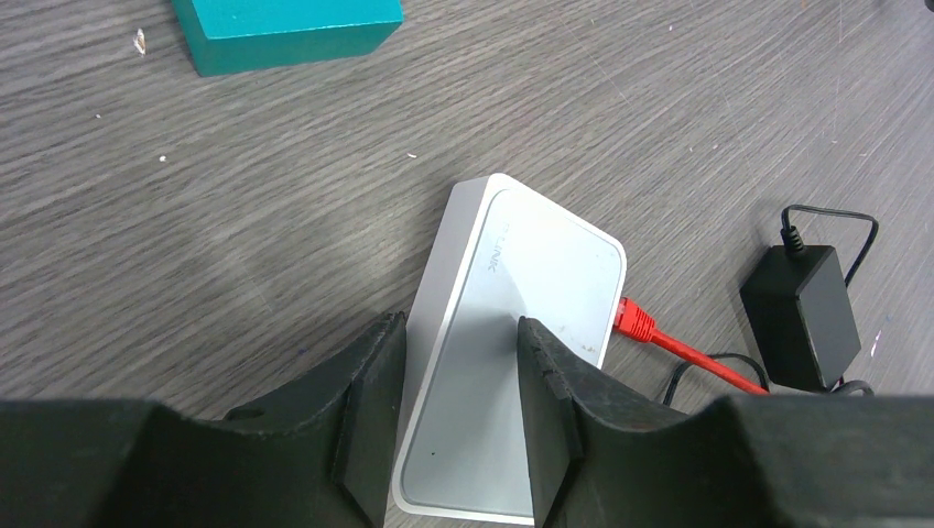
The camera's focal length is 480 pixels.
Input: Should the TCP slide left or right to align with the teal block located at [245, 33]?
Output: Left.
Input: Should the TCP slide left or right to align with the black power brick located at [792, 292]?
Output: Right.
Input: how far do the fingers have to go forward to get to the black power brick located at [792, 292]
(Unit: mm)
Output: 62 millimeters.
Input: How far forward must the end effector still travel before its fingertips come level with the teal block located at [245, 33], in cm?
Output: 2.6 centimeters.
